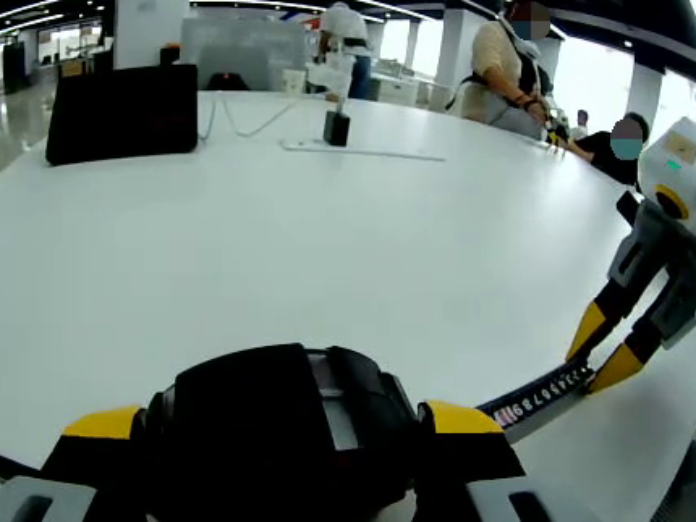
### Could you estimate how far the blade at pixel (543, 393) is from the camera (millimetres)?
182 millimetres.

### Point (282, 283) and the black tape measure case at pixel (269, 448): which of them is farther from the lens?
Point (282, 283).

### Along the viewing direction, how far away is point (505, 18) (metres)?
1.277 metres.

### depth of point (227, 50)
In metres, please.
0.955 metres.

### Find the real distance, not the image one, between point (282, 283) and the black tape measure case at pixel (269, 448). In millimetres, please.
182 millimetres.

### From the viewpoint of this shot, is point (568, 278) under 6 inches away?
No.

